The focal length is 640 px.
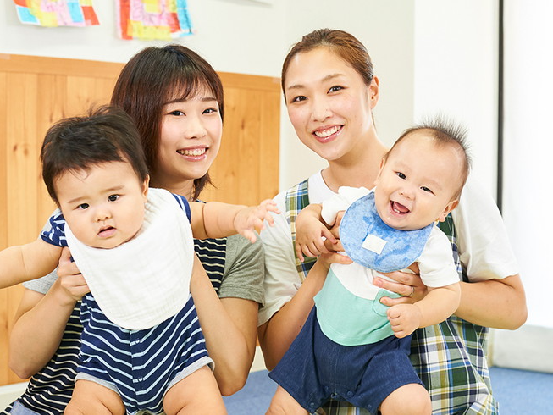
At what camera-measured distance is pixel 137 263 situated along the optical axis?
52.6 inches

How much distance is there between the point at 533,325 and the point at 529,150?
1012 millimetres

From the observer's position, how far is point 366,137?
1.75 m

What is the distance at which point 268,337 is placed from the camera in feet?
5.56

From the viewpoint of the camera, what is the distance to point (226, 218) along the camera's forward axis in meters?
1.43

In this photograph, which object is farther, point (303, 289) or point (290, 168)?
point (290, 168)

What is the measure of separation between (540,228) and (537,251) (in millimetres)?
132

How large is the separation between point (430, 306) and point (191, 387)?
0.53 m

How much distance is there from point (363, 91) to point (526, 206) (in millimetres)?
2324

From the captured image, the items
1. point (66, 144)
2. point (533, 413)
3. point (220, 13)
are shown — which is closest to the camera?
point (66, 144)

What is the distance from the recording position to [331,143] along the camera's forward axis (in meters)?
1.69

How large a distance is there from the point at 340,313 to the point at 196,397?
364 millimetres

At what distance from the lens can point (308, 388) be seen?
1.48m

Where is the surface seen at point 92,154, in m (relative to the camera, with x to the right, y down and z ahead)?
(-0.37, -0.11, 1.28)

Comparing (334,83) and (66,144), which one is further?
(334,83)

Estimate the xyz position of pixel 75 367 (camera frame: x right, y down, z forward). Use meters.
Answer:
(-0.48, 0.38, 1.51)

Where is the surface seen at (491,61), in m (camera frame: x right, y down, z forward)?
(1.26, -0.86, 3.76)

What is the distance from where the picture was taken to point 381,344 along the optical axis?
1.44 m

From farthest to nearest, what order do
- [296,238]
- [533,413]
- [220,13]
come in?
[220,13] > [533,413] > [296,238]

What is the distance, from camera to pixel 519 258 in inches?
147

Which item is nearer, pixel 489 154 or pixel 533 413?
pixel 533 413

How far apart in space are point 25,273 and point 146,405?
388 mm

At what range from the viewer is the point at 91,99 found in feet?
10.5
